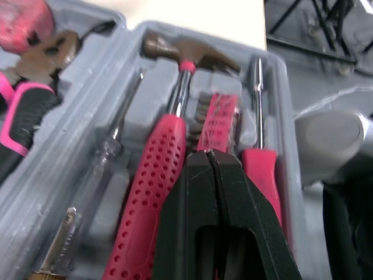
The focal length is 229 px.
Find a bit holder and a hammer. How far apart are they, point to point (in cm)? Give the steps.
Bit holder: pixel (217, 117), depth ≈ 13.5 cm
Hammer: pixel (174, 134), depth ≈ 12.2 cm
Gap across the image ≈ 2.7 cm
Depth gap = 13.5 - 12.2 = 1.3 cm
Distance = √(gap across the image² + depth gap²) = √(2.7² + 1.3²) = 3.0 cm
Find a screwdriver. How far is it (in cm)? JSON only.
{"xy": [259, 170], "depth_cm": 11.9}
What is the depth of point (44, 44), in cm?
15.2
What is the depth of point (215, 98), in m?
0.145
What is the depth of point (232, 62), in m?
0.178
